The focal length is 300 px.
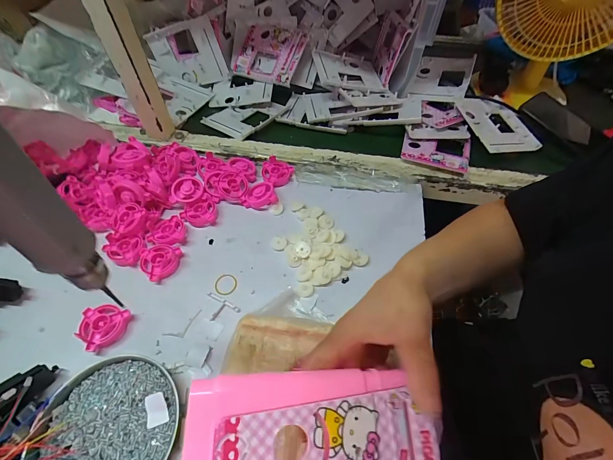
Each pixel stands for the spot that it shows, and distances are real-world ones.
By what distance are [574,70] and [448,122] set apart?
16.91 inches

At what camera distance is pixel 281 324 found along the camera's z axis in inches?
13.10

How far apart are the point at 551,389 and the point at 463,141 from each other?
44.7 cm

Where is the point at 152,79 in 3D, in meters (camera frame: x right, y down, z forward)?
(-0.247, -0.241, 0.484)

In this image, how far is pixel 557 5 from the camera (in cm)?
48.1

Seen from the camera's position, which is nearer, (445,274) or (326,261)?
(445,274)

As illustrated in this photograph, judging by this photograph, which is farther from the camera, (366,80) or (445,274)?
(366,80)

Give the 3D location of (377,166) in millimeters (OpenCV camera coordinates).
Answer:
(122, -110, 518)

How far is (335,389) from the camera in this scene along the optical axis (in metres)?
0.21

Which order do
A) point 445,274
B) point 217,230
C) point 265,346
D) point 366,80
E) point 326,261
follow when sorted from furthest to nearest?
point 366,80 → point 217,230 → point 326,261 → point 265,346 → point 445,274

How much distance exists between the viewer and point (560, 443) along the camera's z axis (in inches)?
7.60

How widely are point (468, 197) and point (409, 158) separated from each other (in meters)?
0.12

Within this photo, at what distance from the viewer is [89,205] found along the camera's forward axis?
468 millimetres

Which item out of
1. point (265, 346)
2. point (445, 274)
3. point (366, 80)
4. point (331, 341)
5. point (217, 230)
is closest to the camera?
point (331, 341)

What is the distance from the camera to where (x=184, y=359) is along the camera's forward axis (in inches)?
13.68

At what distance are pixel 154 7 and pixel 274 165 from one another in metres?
0.65

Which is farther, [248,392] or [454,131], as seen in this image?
[454,131]

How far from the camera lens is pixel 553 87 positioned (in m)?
0.62

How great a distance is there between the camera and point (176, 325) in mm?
371

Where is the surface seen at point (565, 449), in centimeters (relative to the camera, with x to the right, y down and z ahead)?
(16.2, 13.7, 18.9)

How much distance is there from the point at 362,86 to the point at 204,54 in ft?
1.13

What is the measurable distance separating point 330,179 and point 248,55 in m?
0.38

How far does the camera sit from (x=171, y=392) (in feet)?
1.03
